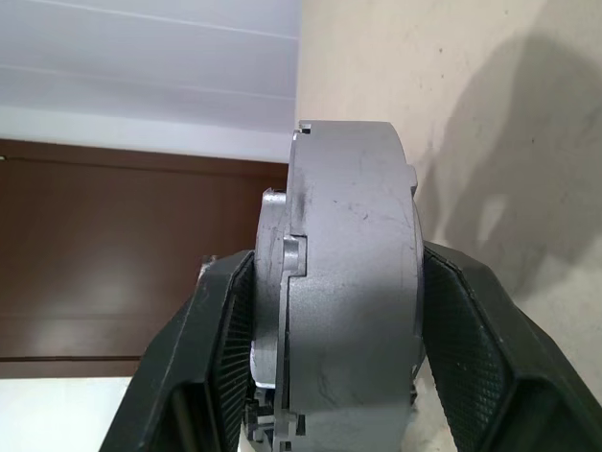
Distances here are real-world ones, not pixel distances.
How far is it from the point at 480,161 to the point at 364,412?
121 mm

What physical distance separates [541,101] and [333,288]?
109 mm

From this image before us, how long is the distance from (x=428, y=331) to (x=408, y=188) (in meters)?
0.035

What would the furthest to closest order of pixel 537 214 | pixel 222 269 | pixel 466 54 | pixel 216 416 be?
pixel 466 54
pixel 537 214
pixel 222 269
pixel 216 416

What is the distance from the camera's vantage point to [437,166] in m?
0.196

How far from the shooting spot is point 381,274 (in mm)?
81

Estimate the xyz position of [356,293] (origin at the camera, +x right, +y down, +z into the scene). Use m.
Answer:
(0.012, 0.014, 0.080)

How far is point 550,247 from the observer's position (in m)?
0.123

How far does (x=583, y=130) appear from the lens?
0.377 feet

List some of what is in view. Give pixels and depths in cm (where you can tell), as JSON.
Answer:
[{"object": "lid", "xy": [355, 283], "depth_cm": 8.1}, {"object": "motor housing", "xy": [274, 283]}]

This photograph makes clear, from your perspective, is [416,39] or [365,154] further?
[416,39]

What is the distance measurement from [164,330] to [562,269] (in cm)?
11.7

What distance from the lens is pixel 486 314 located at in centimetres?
6.7

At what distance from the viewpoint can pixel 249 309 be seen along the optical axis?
8.9cm

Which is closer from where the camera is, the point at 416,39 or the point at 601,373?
the point at 601,373

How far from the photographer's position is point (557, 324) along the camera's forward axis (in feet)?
0.388

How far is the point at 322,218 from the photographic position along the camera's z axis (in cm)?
8.6

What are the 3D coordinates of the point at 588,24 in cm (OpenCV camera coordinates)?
(8.8, -6.2, 11.5)
